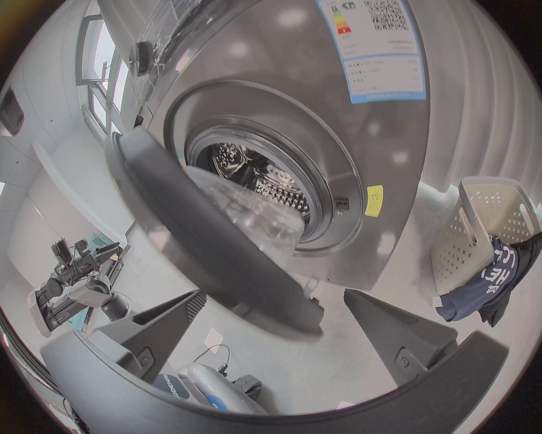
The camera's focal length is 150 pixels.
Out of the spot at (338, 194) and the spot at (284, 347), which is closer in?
spot at (338, 194)
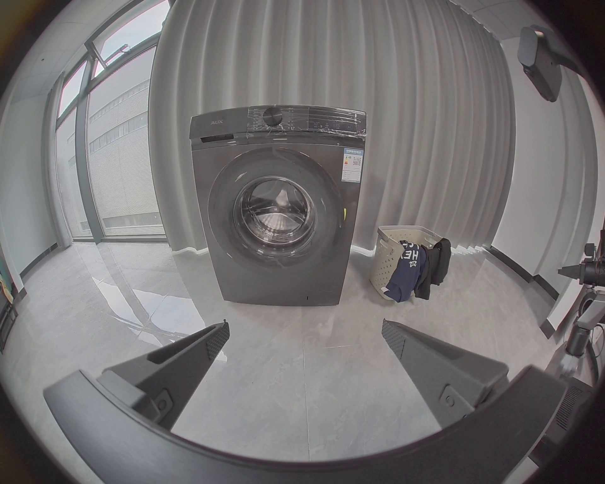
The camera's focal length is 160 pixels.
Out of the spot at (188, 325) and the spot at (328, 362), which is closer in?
spot at (328, 362)
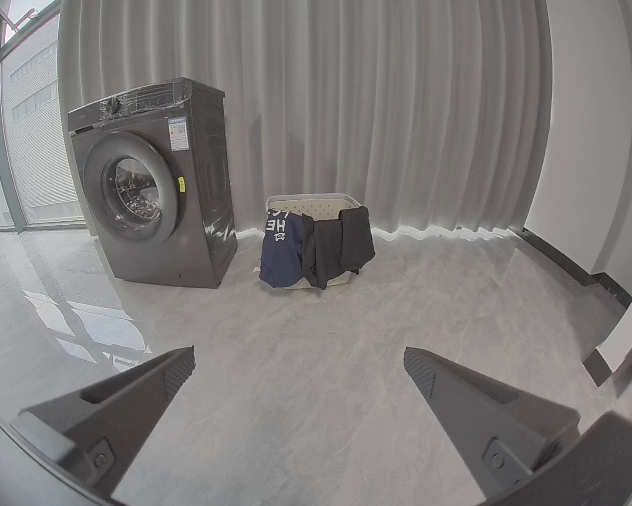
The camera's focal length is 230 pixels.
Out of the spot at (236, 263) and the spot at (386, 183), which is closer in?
spot at (236, 263)
